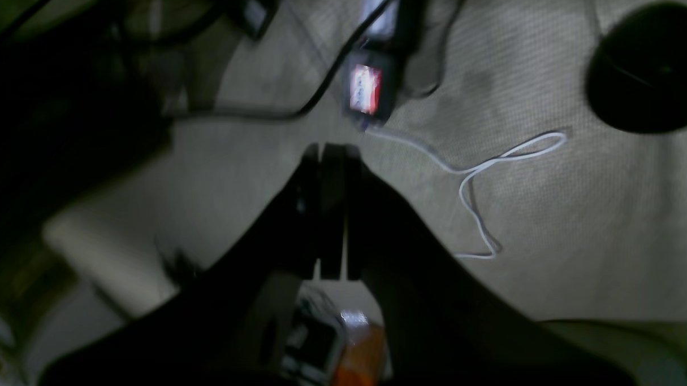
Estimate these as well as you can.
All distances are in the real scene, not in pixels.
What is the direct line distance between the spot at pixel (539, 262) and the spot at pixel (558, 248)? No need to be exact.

approx. 6 centimeters

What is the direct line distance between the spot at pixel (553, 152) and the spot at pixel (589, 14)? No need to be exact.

approx. 24 centimeters

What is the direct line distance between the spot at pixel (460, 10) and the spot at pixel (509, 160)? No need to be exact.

approx. 30 centimeters

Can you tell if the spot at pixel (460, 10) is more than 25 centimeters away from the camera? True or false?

true

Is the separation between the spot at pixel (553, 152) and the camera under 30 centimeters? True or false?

false

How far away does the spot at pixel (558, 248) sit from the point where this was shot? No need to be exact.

approx. 73 centimeters

